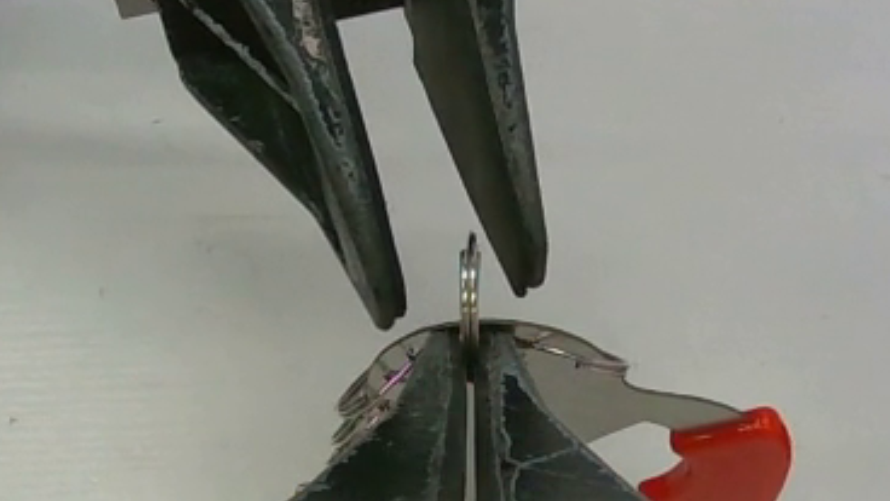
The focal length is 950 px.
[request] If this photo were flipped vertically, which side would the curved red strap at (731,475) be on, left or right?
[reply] right
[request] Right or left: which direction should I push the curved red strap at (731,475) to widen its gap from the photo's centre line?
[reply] right
